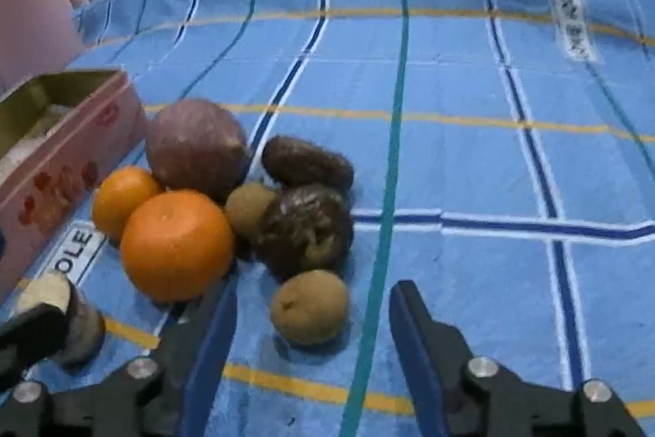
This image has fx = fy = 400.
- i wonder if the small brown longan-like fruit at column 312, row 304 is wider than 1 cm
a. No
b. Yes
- b
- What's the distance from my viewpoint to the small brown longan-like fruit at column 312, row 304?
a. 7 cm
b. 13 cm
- b
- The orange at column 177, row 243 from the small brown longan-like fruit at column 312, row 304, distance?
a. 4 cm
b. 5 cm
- b
